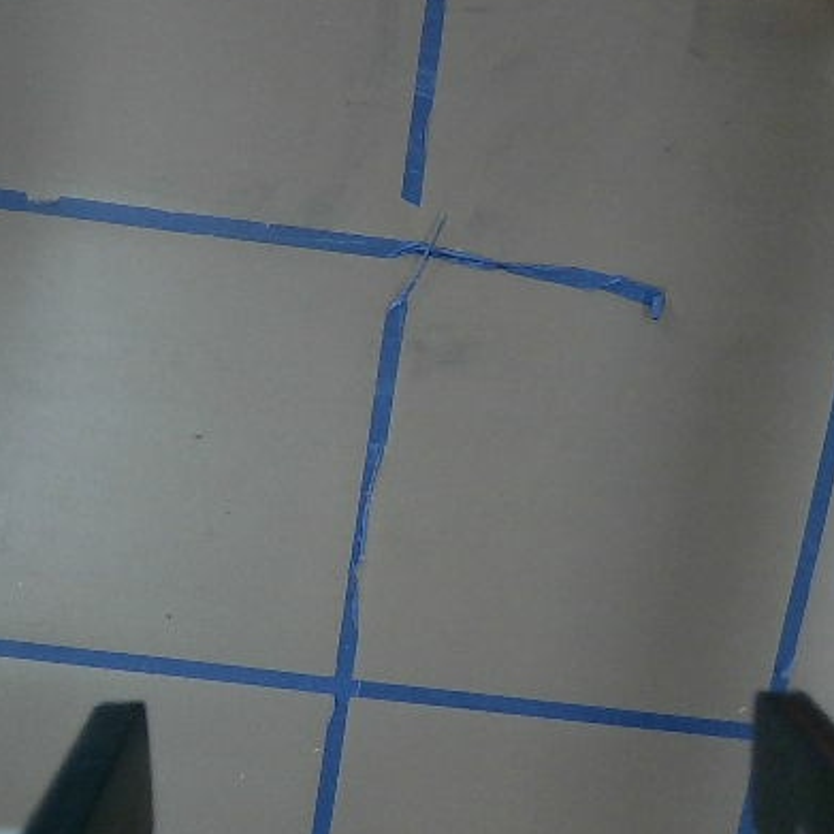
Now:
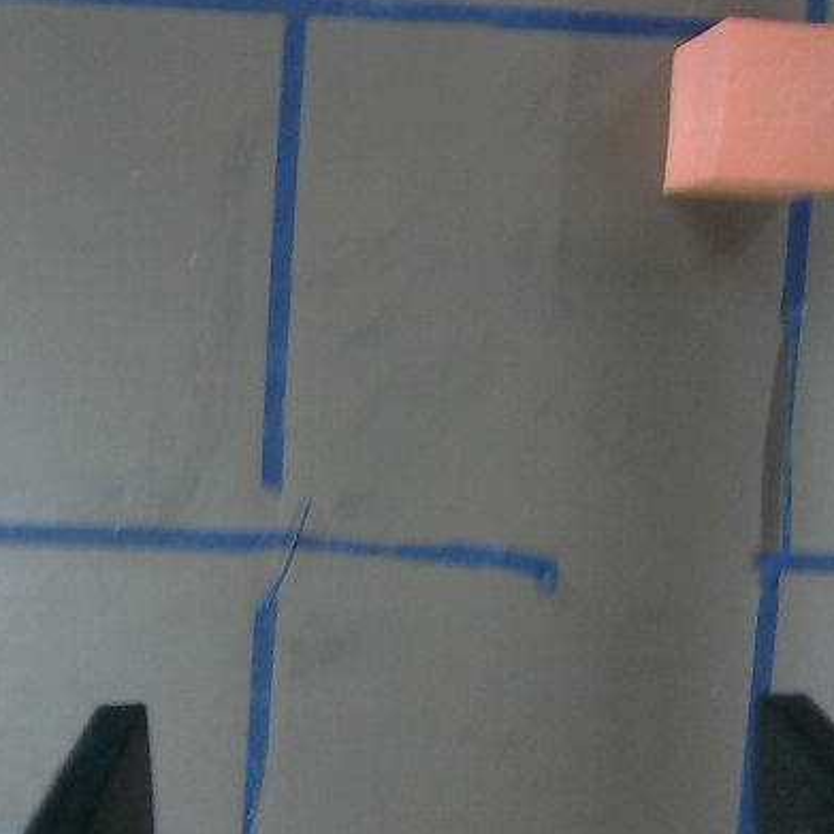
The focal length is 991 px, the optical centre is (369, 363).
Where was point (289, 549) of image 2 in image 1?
[422, 258]
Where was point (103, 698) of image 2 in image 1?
[241, 380]
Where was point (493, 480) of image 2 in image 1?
[614, 211]
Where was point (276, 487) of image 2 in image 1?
[415, 200]
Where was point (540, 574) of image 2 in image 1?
[649, 302]
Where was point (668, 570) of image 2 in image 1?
[764, 310]
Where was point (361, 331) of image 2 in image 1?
[508, 58]
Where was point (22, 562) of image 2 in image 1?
[179, 247]
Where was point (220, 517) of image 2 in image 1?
[362, 222]
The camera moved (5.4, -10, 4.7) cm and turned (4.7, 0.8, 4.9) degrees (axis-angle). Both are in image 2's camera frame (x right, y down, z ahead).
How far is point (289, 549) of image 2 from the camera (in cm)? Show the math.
In image 1: (422, 258)
Lens distortion: small
With the camera's turn undone = (422, 258) rotated by (-4.7, -0.8, -4.9) degrees = (402, 336)
Parallax in y = 336 - 549 = -213 px
Pixels from centre = 336 - 363 = -27 px
Depth = (focal length × move down - pixels from centre × move ahead) / parallax = (991 × (-10) - (-27) × 4.7) / (-213) = (-9910 - (-126.9)) / (-213) = -9783.1 / (-213) = 45.9 cm
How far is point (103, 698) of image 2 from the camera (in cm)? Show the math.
In image 1: (241, 380)
Lens distortion: small
With the camera's turn undone = (241, 380) rotated by (-4.7, -0.8, -4.9) degrees = (232, 473)
Parallax in y = 473 - 698 = -225 px
Pixels from centre = 473 - 363 = 110 px
Depth = (focal length × move down - pixels from centre × move ahead) / parallax = (991 × (-10) - 110 × 4.7) / (-225) = (-9910 - 517) / (-225) = -10427 / (-225) = 46.3 cm
